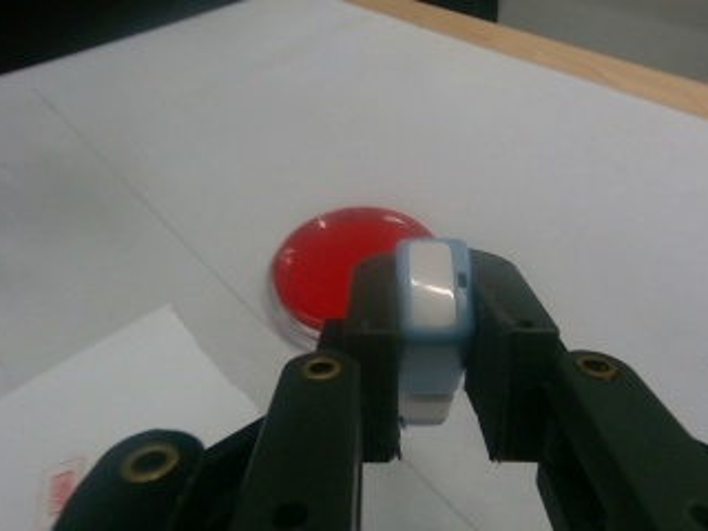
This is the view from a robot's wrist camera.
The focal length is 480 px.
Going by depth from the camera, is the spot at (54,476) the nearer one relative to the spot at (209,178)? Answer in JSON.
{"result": true}
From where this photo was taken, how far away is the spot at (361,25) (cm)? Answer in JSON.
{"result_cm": 45.2}
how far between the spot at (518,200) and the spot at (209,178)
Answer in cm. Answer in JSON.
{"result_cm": 18.3}
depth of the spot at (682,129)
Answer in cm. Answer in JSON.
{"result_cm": 29.1}
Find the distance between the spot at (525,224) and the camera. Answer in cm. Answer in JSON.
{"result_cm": 24.4}
